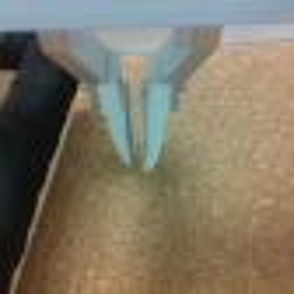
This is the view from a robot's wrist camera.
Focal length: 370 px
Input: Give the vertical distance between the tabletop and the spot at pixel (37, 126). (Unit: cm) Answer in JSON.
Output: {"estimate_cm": 15.7}
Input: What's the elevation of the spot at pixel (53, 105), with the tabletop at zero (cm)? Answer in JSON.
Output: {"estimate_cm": 15.4}
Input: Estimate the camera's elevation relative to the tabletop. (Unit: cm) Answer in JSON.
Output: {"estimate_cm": 27.2}
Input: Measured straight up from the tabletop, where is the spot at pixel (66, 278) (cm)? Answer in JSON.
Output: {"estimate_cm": 0.0}
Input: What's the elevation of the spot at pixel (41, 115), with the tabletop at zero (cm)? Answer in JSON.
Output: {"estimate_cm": 15.7}
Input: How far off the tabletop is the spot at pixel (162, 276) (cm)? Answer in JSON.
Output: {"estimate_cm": 0.0}
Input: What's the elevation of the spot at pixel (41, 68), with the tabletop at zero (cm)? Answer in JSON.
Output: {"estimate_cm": 16.2}
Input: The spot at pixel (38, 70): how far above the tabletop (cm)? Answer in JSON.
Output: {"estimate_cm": 16.2}
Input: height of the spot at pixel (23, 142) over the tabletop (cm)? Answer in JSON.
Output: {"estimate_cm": 16.0}
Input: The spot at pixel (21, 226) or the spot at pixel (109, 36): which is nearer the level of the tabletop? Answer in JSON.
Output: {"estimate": "spot at pixel (109, 36)"}
